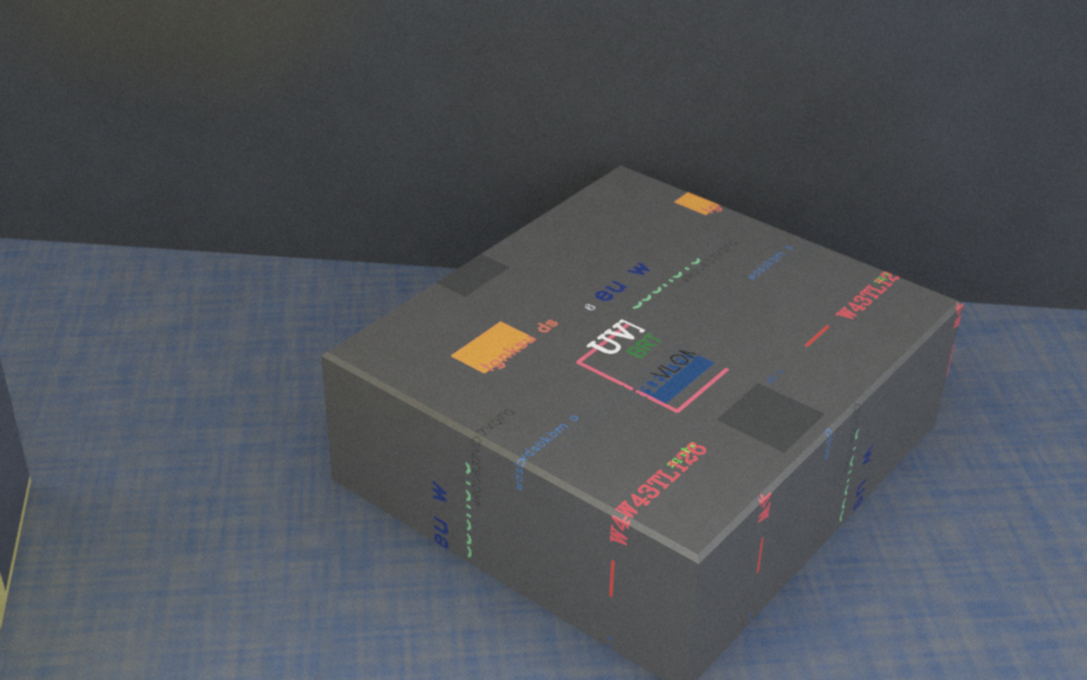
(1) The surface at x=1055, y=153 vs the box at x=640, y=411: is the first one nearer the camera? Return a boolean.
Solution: false
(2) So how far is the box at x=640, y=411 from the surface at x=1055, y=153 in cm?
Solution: roughly 11.5 cm
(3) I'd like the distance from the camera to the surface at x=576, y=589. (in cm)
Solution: Around 23.4 cm.
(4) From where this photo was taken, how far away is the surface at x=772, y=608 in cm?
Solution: Looks like 24.4 cm.
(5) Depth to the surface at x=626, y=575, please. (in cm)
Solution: 22.4 cm, roughly.
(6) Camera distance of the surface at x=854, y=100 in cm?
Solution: 29.2 cm or so.
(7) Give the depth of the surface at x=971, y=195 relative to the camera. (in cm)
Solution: Somewhere near 30.2 cm.
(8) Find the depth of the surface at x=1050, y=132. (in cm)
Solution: 29.2 cm.
